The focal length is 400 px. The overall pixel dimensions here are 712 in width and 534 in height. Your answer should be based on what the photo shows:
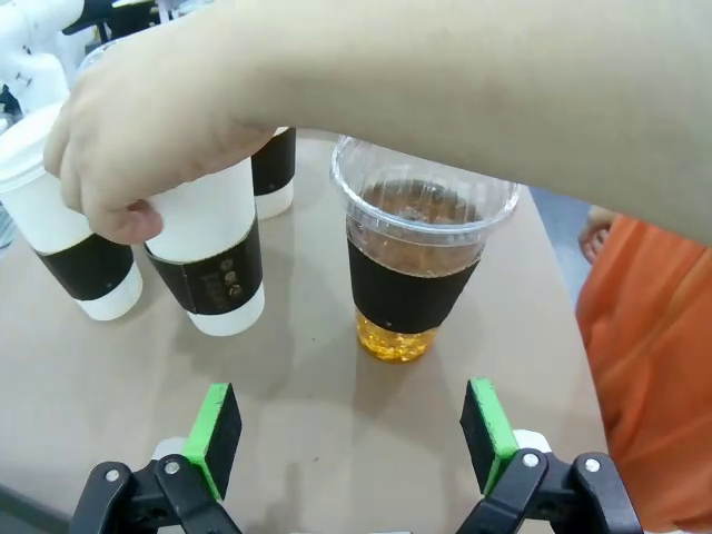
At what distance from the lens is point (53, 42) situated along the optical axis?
2049 mm

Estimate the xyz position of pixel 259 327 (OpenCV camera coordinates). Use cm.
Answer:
(-7.3, 3.8, 29.4)

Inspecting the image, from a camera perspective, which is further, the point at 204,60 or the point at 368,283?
the point at 368,283

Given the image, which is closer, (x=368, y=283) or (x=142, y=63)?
(x=142, y=63)

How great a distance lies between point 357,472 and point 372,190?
6.57 inches

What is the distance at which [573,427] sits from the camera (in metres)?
0.245

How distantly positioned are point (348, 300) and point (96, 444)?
0.220 m

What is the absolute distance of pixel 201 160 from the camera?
11.9 centimetres

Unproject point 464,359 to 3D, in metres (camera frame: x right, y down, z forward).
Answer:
(0.078, 0.060, 0.281)

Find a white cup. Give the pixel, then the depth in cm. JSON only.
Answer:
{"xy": [213, 256], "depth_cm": 21.8}

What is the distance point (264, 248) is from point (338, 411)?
0.161 metres

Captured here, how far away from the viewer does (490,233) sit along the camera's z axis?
0.546 ft

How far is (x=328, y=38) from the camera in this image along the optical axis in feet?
0.285

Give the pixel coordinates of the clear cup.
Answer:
[422,261]

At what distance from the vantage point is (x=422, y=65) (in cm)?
8.1

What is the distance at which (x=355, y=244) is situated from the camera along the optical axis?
198 millimetres

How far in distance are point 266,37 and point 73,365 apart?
0.969 ft

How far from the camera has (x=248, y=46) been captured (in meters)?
0.095

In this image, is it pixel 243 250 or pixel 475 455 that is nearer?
pixel 475 455
